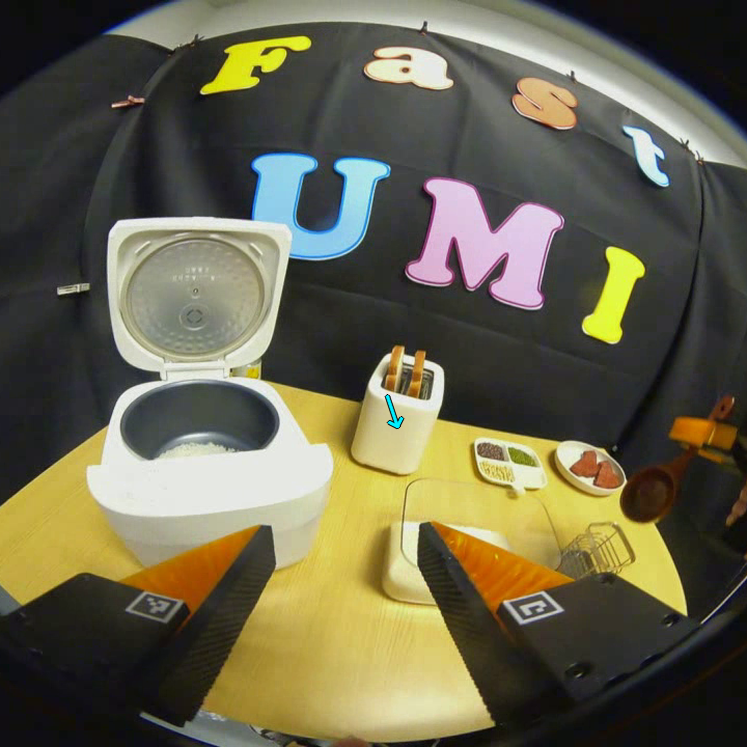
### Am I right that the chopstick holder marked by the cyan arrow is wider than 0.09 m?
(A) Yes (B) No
A

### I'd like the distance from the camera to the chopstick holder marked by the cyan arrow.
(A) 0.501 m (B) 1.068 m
A

